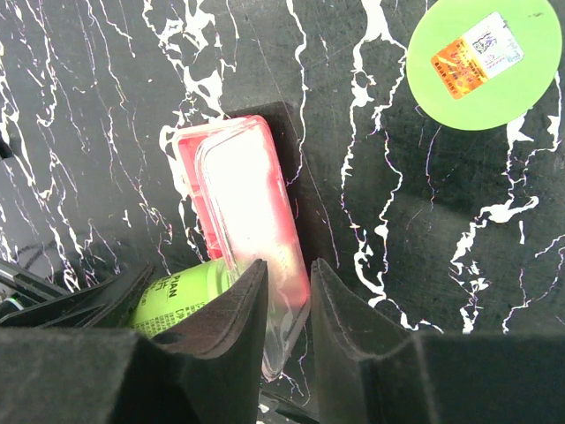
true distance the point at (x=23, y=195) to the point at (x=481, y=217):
42.5cm.
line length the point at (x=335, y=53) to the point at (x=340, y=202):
7.5cm.
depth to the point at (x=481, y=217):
17.0cm.
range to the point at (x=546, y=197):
15.3cm.
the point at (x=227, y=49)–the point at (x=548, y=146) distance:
15.6cm.
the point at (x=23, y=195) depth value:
39.9cm.
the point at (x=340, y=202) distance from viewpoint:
20.6cm.
